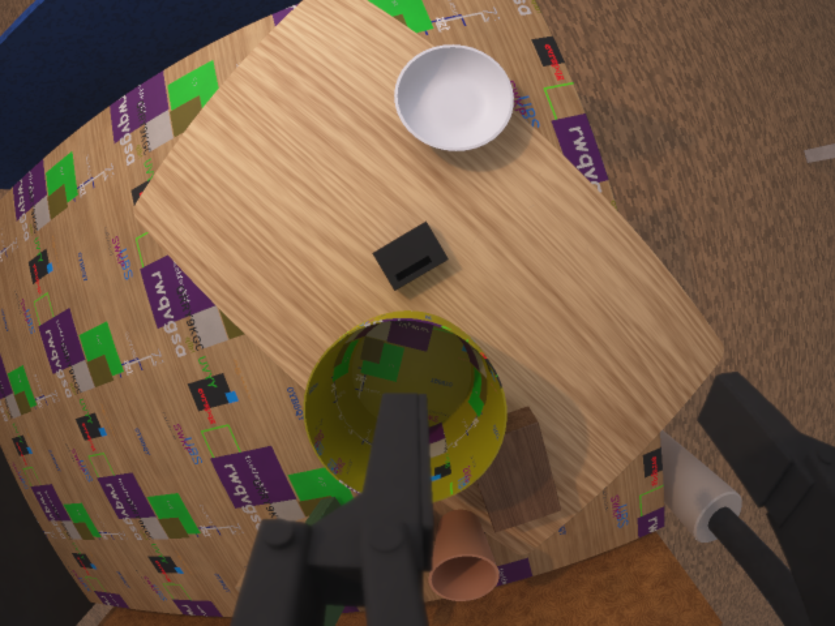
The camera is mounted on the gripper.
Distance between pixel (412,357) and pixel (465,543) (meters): 0.20 m
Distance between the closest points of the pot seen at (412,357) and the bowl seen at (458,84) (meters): 0.15 m
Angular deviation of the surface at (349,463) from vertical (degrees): 3 degrees
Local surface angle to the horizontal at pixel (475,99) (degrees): 1 degree
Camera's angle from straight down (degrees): 8 degrees
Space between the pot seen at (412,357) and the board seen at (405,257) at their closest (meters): 0.02 m
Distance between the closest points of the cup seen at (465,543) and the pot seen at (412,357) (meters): 0.09 m
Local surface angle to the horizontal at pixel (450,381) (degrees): 0 degrees
